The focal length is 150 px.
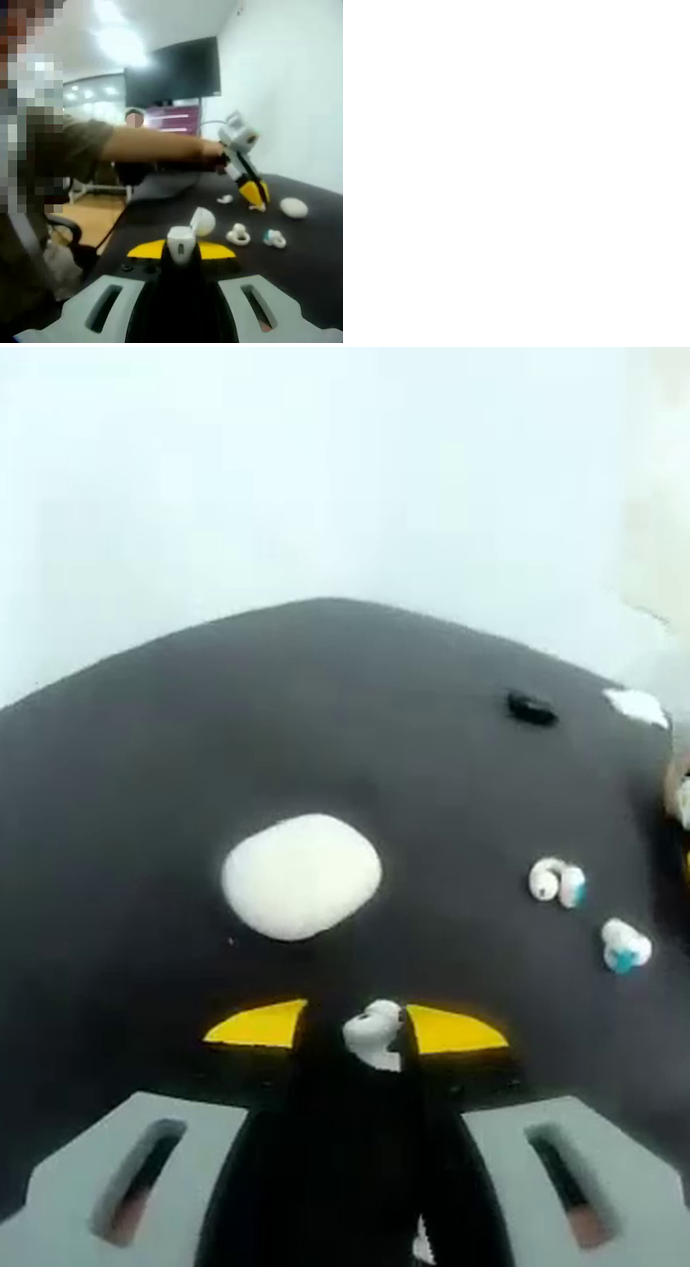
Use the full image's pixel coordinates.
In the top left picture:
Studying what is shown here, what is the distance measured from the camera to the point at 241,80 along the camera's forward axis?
946 millimetres

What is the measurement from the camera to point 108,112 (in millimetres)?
2373

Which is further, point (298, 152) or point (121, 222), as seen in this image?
point (298, 152)

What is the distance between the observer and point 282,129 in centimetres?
62.5

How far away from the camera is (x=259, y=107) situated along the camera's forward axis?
79.8 centimetres

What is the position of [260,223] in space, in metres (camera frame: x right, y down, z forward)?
(0.134, 0.080, 0.191)

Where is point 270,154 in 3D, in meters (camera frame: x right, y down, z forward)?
(0.578, -0.101, 0.752)

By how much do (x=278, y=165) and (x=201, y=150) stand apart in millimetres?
617

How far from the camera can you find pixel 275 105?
65.0 cm

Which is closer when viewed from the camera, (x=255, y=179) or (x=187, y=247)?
(x=187, y=247)

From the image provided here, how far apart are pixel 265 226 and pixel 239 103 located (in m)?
1.127

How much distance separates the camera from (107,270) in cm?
10.6

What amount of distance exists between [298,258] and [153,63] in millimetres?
1015

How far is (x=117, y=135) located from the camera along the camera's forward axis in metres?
0.283

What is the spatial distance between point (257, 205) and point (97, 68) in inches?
123.12

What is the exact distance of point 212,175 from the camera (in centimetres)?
62.9

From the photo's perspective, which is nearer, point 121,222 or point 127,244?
point 127,244

